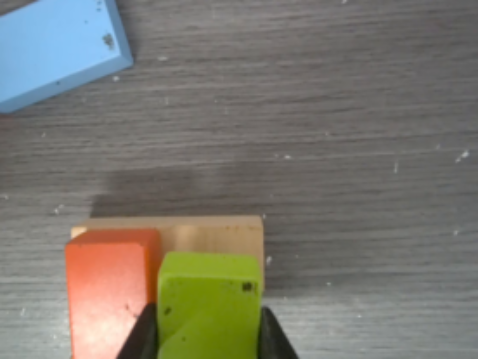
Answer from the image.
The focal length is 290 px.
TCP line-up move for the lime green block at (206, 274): 3 mm to the left / 23 mm up.
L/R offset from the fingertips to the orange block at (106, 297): 36 mm to the left.
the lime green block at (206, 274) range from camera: 80 mm.
